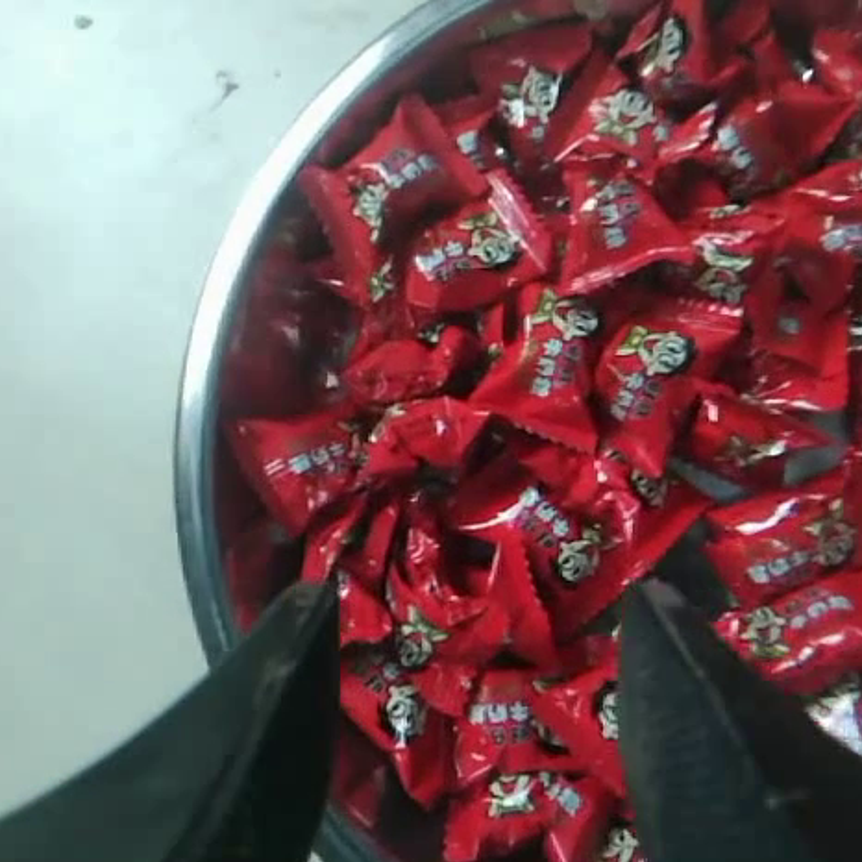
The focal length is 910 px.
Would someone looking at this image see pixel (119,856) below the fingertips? Yes.
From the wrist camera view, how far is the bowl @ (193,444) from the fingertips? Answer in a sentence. The fingertips are 4.2 inches from the bowl @ (193,444).
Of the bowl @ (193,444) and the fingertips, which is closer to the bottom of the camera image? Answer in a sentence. The fingertips are nearer the bottom of the camera image than the bowl @ (193,444).
